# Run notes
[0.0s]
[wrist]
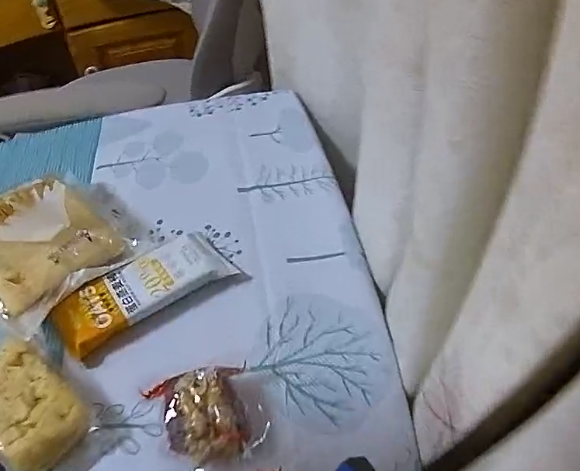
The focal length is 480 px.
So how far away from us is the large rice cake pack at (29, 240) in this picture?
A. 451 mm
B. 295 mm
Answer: B. 295 mm
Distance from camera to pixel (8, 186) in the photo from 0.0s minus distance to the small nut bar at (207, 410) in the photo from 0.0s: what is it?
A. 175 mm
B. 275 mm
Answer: A. 175 mm
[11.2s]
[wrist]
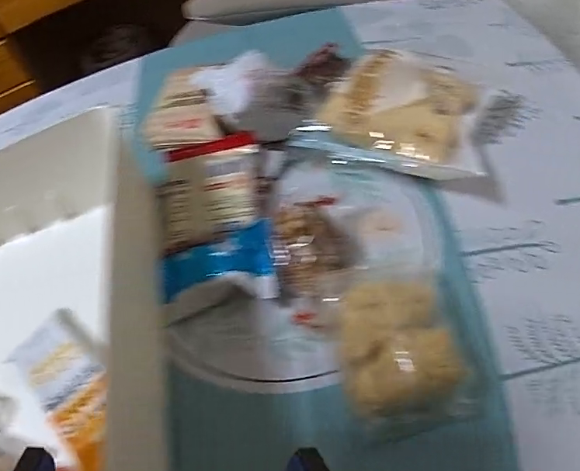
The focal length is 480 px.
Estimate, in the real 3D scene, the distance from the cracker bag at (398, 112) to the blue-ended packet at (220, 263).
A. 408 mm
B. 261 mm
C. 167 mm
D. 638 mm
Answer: C. 167 mm
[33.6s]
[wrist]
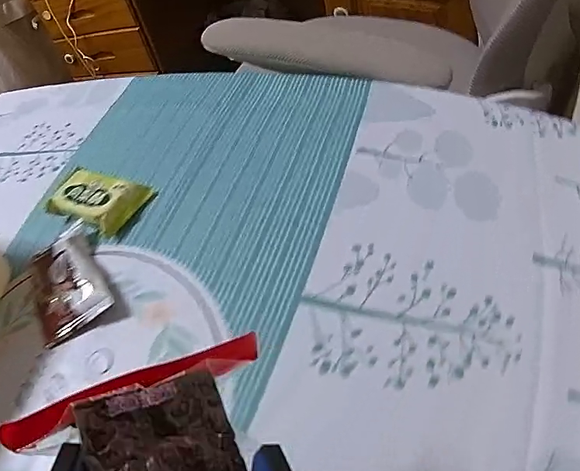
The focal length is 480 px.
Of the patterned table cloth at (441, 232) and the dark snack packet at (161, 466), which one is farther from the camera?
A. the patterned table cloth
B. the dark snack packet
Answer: A. the patterned table cloth
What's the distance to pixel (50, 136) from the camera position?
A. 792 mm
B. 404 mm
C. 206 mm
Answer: B. 404 mm
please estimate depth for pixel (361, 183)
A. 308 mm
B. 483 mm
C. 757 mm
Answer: A. 308 mm
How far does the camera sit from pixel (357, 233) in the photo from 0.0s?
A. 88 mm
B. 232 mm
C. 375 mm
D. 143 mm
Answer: C. 375 mm
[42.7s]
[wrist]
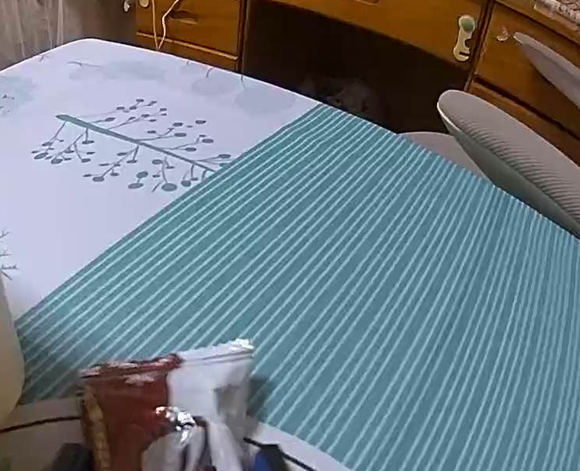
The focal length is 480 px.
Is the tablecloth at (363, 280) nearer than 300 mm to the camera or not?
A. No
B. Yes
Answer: B. Yes
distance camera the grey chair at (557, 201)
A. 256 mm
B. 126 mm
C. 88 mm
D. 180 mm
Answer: A. 256 mm
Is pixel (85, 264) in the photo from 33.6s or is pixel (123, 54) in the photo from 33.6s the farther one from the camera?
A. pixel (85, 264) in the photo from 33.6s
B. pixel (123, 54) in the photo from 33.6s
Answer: B. pixel (123, 54) in the photo from 33.6s
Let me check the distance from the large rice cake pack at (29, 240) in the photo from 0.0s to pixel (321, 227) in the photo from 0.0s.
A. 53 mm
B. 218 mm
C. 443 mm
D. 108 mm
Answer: B. 218 mm
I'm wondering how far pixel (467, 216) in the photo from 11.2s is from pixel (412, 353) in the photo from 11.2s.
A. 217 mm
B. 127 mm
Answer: B. 127 mm
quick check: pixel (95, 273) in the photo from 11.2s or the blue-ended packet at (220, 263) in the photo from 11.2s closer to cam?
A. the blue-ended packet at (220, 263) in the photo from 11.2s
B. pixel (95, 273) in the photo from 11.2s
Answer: A. the blue-ended packet at (220, 263) in the photo from 11.2s
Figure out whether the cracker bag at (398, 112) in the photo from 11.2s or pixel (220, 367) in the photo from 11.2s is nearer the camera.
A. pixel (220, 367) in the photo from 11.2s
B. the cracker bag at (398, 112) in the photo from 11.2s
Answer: A. pixel (220, 367) in the photo from 11.2s
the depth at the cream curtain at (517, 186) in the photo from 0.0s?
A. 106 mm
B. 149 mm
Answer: B. 149 mm
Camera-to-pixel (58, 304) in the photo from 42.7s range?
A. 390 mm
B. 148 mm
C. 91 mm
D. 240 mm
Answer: B. 148 mm
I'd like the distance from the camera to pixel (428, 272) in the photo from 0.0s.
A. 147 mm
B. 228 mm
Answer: B. 228 mm
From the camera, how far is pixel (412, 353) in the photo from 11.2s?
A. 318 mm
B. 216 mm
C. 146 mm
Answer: B. 216 mm
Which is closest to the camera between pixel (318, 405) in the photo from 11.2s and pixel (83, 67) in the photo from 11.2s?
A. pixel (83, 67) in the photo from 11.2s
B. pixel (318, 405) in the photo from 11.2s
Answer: B. pixel (318, 405) in the photo from 11.2s
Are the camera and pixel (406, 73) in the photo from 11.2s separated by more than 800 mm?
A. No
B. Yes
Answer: A. No
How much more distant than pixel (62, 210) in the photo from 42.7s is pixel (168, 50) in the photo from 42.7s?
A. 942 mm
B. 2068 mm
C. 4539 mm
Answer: A. 942 mm
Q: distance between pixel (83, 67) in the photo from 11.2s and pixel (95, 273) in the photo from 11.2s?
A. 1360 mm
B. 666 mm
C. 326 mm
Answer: A. 1360 mm
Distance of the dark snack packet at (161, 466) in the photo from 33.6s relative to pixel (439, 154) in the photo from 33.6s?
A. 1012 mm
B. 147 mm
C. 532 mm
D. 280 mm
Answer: D. 280 mm
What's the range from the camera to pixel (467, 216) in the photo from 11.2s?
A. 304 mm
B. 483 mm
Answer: A. 304 mm
